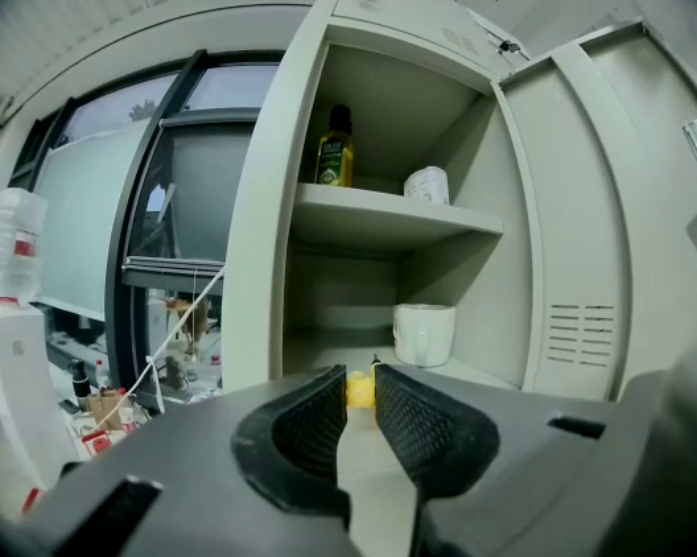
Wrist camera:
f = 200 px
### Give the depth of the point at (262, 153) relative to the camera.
Maybe 11.7 centimetres.

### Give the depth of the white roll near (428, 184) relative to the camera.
Maybe 25.7 centimetres.

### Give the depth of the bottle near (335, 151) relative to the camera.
Maybe 26.3 centimetres.

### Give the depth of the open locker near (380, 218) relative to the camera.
Maybe 22.1 centimetres.

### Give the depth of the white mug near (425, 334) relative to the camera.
Maybe 27.3 centimetres.

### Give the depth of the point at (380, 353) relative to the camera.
Maybe 34.4 centimetres.

